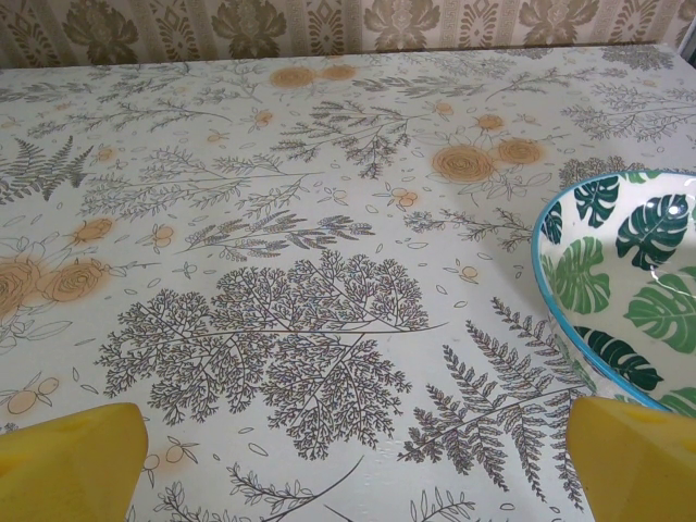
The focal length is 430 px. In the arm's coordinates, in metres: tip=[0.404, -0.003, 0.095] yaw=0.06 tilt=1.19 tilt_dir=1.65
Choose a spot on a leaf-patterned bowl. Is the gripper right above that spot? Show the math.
Leaf-patterned bowl: at (620, 283)
Spot straight below the gripper: (365, 511)
Offset right in the picture: about 0.121 m
Offset up in the picture: about 0.086 m
Picture right, in the arm's axes = (cos(yaw), sin(yaw)) = (cos(0.06), sin(0.06)) = (0.998, 0.060)
Picture up, in the arm's axes = (-sin(yaw), cos(yaw)) = (-0.060, 0.998)
Move = offset right * picture right + offset up * picture up = 0.121 * (0.998, 0.060) + 0.086 * (-0.060, 0.998) = (0.116, 0.093) m
New position = tip + move = (0.404, -0.003) + (0.116, 0.093) = (0.520, 0.090) m
Distance to move = sqrt(0.116^2 + 0.093^2) = 0.149 m
Lined up (within 0.02 m)? 0.149 >= 0.02, so no
